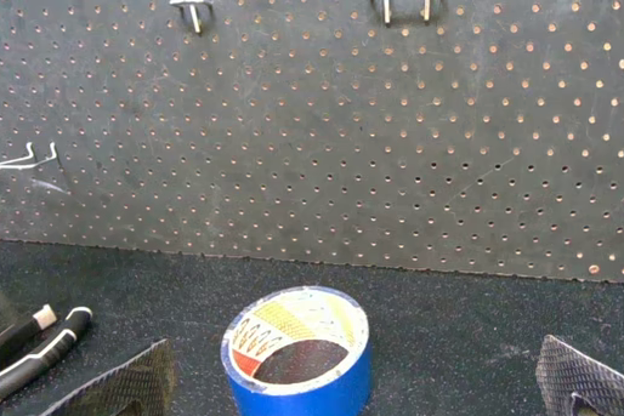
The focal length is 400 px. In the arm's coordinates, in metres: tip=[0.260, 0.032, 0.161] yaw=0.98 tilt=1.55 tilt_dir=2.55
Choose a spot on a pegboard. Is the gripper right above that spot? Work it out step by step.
Pegboard: pixel (501, 138)
Where the gripper would land: below the image
Offset right in the image ≈ 0.110 m
Offset up in the image ≈ 0.235 m
Image right, in the arm's axes = (cos(yaw), sin(yaw)) = (cos(0.98), sin(0.98)) = (0.557, 0.830)
Image up, in the arm's axes = (-sin(yaw), cos(yaw)) = (-0.830, 0.557)
Move = offset right × image right + offset up × image up = 0.110 × (0.557, 0.830) + 0.235 × (-0.830, 0.557) = (-0.134, 0.222) m
New position = tip + move = (0.260, 0.032) + (-0.134, 0.222) = (0.126, 0.254) m
Length of the move = √((-0.134)² + 0.222²) = 0.259 m
Lined up (within 0.02 m)? 0.259 ≥ 0.02, so no
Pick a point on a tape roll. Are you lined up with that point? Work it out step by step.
Tape roll: pixel (294, 346)
Where the gripper would land: below the image
Offset right in the image ≈ -0.056 m
Offset up in the image ≈ 0.144 m
Image right, in the arm's axes = (cos(yaw), sin(yaw)) = (cos(0.98), sin(0.98)) = (0.557, 0.830)
Image up, in the arm's axes = (-sin(yaw), cos(yaw)) = (-0.830, 0.557)
Move = offset right × image right + offset up × image up = -0.056 × (0.557, 0.830) + 0.144 × (-0.830, 0.557) = (-0.151, 0.034) m
New position = tip + move = (0.260, 0.032) + (-0.151, 0.034) = (0.109, 0.066) m
Length of the move = √((-0.151)² + 0.034²) = 0.155 m
Lined up (within 0.02 m)? 0.155 ≥ 0.02, so no
